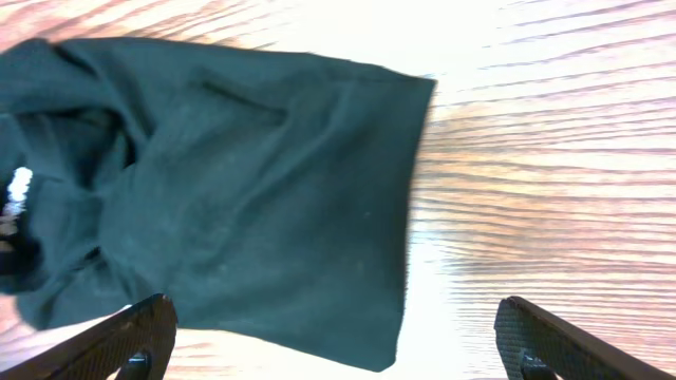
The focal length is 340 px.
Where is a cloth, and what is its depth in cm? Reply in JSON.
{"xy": [217, 156], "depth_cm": 21.6}
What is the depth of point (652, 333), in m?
0.208
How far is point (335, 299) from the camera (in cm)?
24.5
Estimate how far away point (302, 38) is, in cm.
20.9
